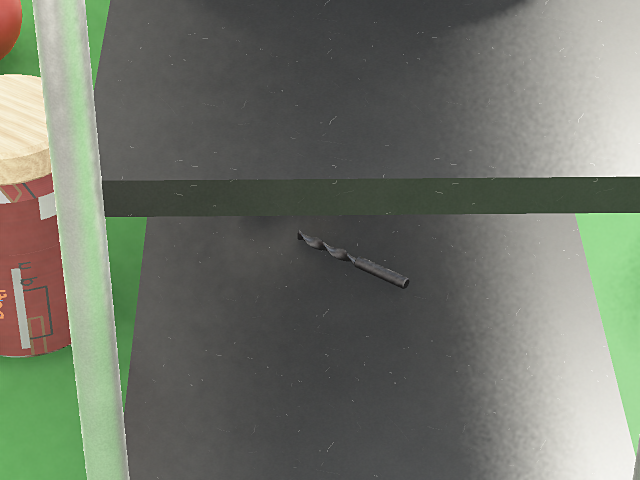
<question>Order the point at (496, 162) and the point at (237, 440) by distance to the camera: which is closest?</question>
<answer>point at (496, 162)</answer>
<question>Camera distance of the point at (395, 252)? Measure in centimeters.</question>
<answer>69.9</answer>
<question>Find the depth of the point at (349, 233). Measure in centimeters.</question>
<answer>71.0</answer>
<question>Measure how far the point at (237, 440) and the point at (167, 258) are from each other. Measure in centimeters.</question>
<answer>11.8</answer>
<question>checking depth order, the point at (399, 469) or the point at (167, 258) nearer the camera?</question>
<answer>point at (399, 469)</answer>
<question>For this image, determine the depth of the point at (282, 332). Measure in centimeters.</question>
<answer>65.5</answer>
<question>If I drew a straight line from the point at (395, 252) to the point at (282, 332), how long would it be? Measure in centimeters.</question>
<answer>7.2</answer>
